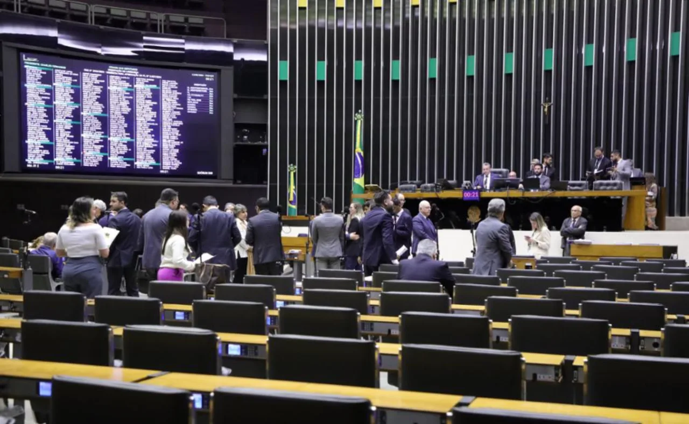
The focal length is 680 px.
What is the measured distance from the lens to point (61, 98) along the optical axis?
13.6 meters

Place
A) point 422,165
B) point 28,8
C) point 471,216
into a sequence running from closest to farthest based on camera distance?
point 471,216
point 28,8
point 422,165

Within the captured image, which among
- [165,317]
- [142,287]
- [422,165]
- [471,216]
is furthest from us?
[422,165]

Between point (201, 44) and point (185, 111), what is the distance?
7.14 feet

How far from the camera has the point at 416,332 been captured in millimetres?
3656

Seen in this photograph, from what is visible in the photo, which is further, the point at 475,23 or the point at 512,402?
the point at 475,23

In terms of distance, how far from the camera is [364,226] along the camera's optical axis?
26.9 ft

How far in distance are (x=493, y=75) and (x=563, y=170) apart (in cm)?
298

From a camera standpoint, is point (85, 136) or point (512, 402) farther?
point (85, 136)

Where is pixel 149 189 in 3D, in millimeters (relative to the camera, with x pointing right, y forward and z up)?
(-4555, 16031, 523)

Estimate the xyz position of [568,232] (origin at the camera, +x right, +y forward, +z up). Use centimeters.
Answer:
(350, 1069, -32)

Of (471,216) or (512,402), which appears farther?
(471,216)

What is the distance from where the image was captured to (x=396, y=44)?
59.7 feet

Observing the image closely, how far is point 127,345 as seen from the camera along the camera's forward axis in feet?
10.00

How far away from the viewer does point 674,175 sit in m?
15.4

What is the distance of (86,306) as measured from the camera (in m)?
4.27

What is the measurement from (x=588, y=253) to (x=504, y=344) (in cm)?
708

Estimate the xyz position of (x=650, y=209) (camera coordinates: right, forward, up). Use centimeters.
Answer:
(547, 1224, 5)

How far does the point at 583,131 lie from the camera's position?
16422 mm

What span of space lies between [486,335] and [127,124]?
12.5 meters

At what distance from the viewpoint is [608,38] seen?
53.1 feet

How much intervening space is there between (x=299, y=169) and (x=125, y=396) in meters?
16.8

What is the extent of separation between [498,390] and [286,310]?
1506mm
